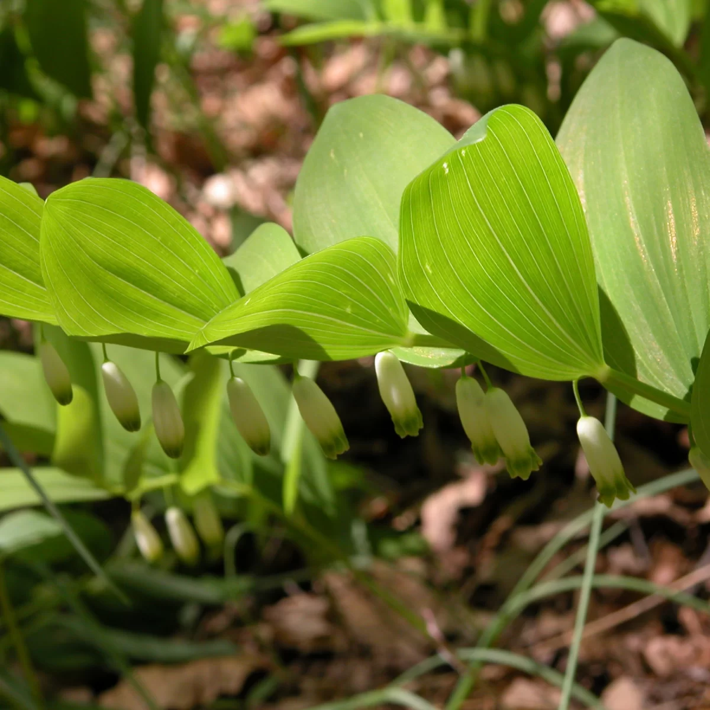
What distance is the white flower tube at [603, 461] from the camera at in millimetres? Reply in plain English. The white flower tube at [603, 461] is at a depth of 253 mm.
camera to the broad green leaf at [504, 251] distance pls
Measure in millimetres. Reply in plain English. Seen from the camera, the broad green leaf at [504, 251] lies at a depth of 234 mm.
What's the depth to point [699, 184] in millimetres? Reply in plain English. In this image, the depth of point [699, 184] is roughly 256 mm.
is the camera less than 600 mm away from point [597, 219] Yes.
how far away is point [668, 406] from the camera in this shot
Measure in millimetres. Reply in plain English. Point [668, 406] lies at roughly 249 mm from the camera.
What distance separates point [618, 151] from the camera in millimetres? Reply in plain English. In this image, the depth of point [618, 151] is roughly 267 mm.
How far are the broad green leaf at [504, 251] and the white flower tube at [603, 461] from each other in millimetres? Reply in plain English. A straight line from the broad green leaf at [504, 251] to the white flower tube at [603, 461] would be 53 mm long.
